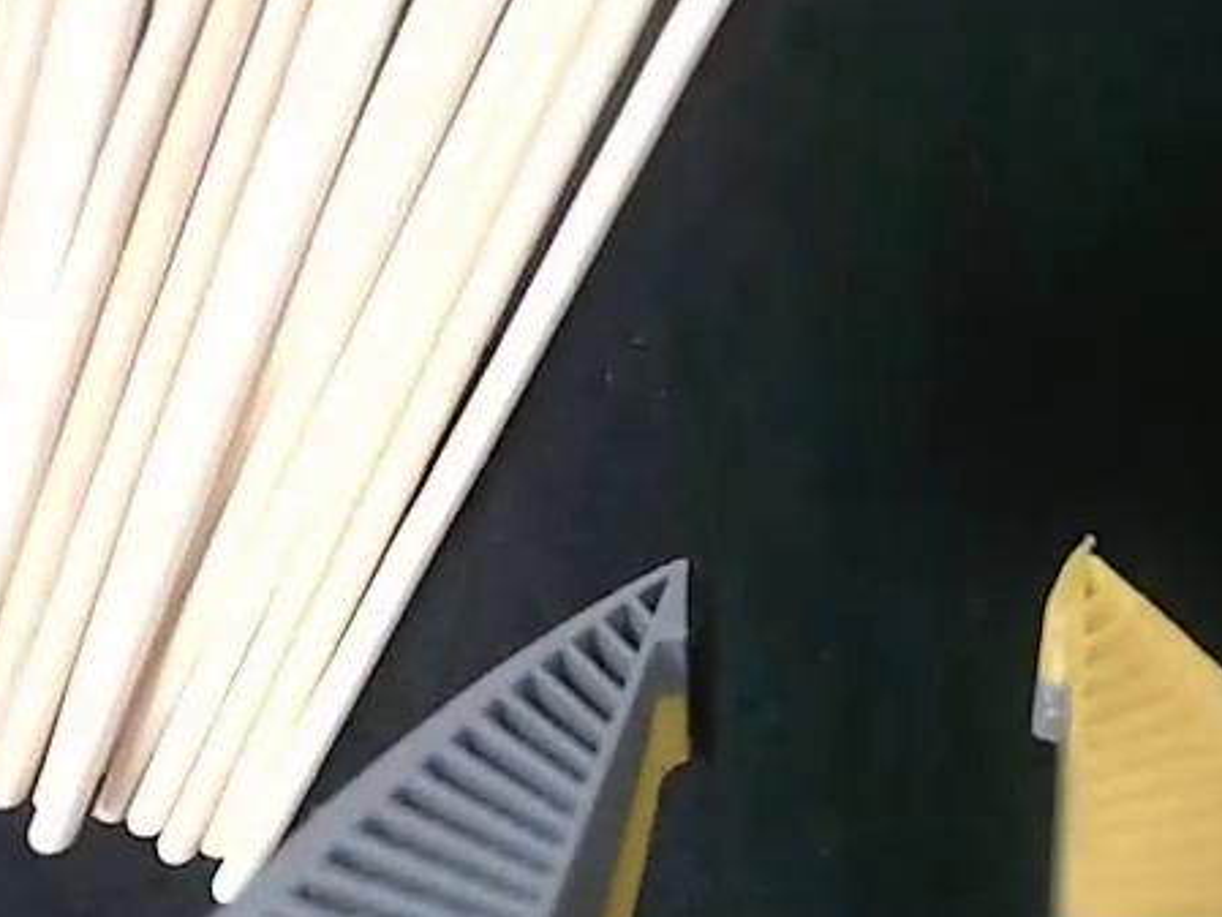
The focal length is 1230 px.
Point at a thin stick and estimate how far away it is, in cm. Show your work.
Position in the image: (93, 472)
Endpoints: (119, 262), (201, 292)
Span in pixels = √((201 − 119)² + (292 − 262)²) = 87 px
Real span ≈ 1.2 cm
Depth = focal length × real span / span in pixels = 1230 × 1.2 / 87 = 17.0 cm
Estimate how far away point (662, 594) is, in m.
0.123
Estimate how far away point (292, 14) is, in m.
0.165
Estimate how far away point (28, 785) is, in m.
0.177
